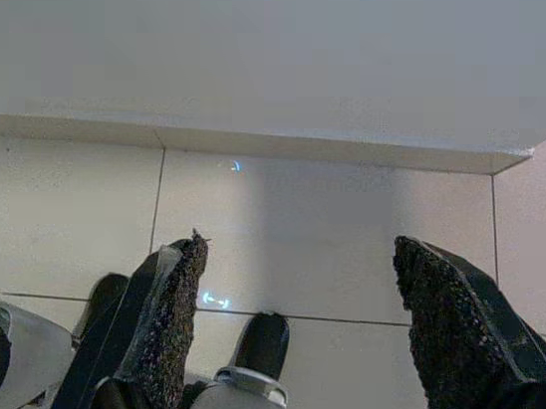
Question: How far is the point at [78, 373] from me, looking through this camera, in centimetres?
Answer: 6.7 cm

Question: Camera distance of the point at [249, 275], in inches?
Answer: 26.4 in

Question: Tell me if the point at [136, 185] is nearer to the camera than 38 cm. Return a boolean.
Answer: false

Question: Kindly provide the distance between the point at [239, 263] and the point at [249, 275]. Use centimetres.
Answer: 2.6 cm

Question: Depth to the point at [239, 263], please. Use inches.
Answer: 26.5 in

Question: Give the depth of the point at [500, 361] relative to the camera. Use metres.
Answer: 0.070 m

